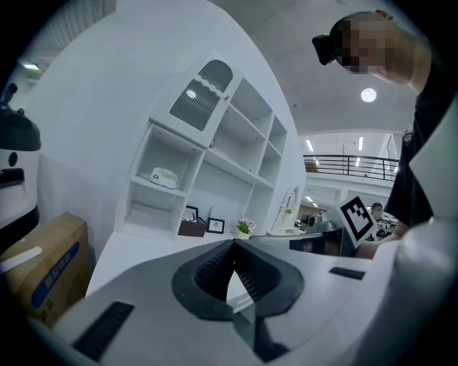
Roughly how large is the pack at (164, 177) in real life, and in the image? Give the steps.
Real span ≈ 12.2 cm
Opposite edges: (151, 173), (177, 182)
Span in pixels = sqrt((177 - 151)^2 + (182 - 173)^2) = 28 px
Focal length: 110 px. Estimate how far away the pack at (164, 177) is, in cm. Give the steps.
Distance from the camera = focal length * real span / span in pixels = 110 * 12.2 / 28 = 47.9 cm
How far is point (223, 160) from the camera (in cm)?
62.5
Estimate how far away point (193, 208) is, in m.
0.758
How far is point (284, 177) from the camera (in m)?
1.453
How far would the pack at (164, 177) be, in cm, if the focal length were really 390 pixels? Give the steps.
Distance from the camera = focal length * real span / span in pixels = 390 * 12.2 / 28 = 169.9 cm
